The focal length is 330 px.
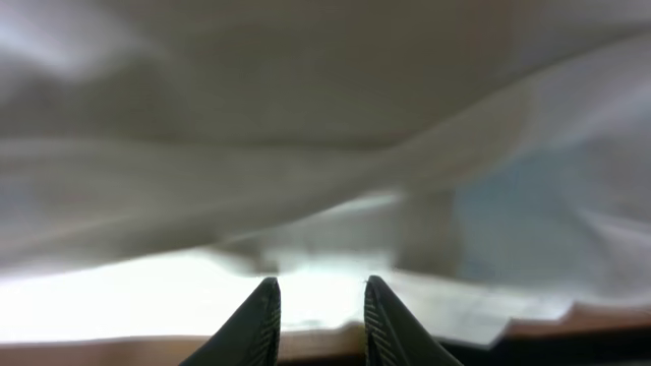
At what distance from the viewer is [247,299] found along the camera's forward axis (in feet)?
0.25

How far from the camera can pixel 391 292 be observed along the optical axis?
8.2 centimetres

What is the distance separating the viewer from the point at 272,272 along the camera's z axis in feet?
0.37

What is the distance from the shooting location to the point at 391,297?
0.259 feet

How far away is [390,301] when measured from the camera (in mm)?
77

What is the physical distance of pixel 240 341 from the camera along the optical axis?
60 millimetres

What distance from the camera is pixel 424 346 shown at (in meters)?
0.06

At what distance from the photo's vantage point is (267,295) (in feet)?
0.26
